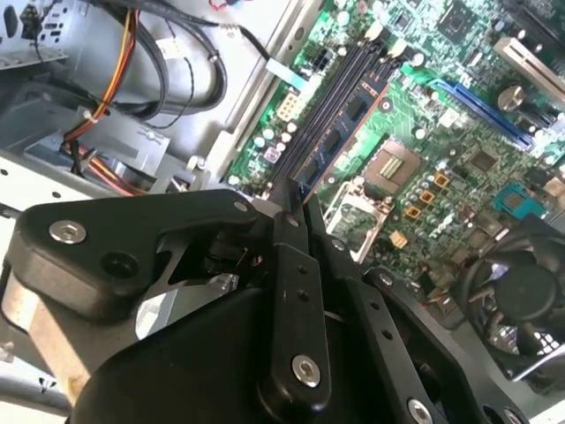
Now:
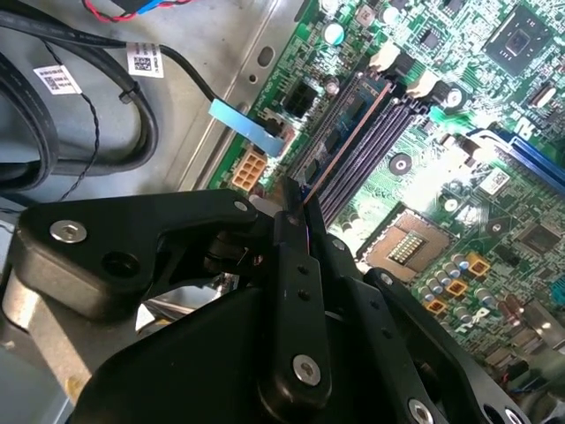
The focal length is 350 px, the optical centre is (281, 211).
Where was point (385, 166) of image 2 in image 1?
[375, 106]
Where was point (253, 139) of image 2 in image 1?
[293, 83]
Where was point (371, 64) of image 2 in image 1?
[365, 36]
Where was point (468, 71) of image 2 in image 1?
[427, 42]
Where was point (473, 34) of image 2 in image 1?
[429, 18]
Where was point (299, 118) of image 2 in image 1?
[321, 73]
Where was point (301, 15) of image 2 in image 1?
[323, 6]
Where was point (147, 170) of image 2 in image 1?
[218, 110]
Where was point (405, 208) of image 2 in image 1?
[389, 136]
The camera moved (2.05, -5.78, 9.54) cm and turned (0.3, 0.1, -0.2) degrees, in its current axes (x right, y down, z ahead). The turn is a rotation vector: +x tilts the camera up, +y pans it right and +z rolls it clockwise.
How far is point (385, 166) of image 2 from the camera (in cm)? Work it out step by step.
Match in image 1: (375, 106)
Lens distortion: small
Without the rotation = (375, 106) rotated by (-0.3, -0.1, 0.2) degrees = (375, 108)
Disparity in y = 108 − 166 = -58 px
Pixels from centre = 108 − 211 = -103 px
Depth = (focal length × move down − pixels from centre × move ahead) / disparity = (350 × (-5.78) − (-103) × 9.54) / (-58) = (-2023 − (-982.62)) / (-58) = -1040.38 / (-58) = 17.9 cm
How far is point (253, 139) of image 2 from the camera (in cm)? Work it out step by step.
Match in image 1: (293, 83)
Lens distortion: small
Without the rotation = (293, 83) rotated by (-0.3, -0.1, 0.2) degrees = (293, 85)
Disparity in y = 85 − 139 = -54 px
Pixels from centre = 85 − 211 = -126 px
Depth = (focal length × move down − pixels from centre × move ahead) / disparity = (350 × (-5.78) − (-126) × 9.54) / (-54) = (-2023 − (-1202.04)) / (-54) = -820.96 / (-54) = 15.2 cm
